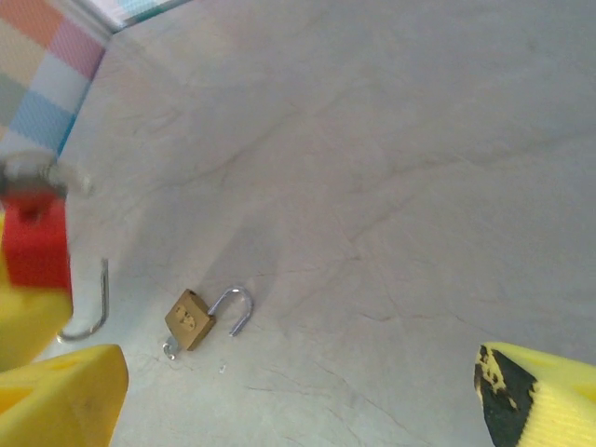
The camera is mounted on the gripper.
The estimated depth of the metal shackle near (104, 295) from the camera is 46.1 centimetres.
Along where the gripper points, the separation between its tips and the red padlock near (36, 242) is 5.0 centimetres.
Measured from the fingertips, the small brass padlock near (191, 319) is 28.2 centimetres away.
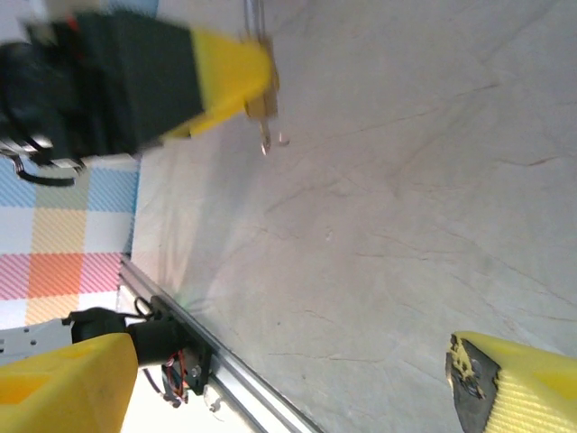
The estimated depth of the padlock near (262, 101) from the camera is 17.2 centimetres.
